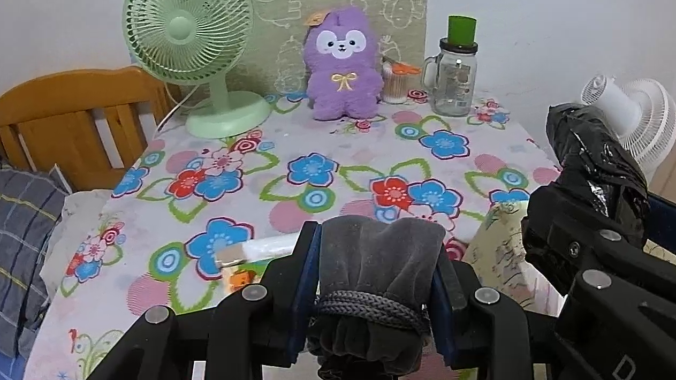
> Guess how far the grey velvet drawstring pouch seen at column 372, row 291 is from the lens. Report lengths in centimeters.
About 8.9 cm from the camera.
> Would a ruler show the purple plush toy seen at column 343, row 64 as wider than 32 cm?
No
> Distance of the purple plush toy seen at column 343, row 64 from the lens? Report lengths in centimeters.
The camera is 57.4 cm from the purple plush toy seen at column 343, row 64.
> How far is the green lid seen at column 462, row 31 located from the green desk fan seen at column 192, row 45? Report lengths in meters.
Looks like 0.448 m.
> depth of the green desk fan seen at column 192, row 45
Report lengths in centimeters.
Depth: 41.7 cm.
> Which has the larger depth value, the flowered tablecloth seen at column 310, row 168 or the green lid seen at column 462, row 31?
The green lid is further.
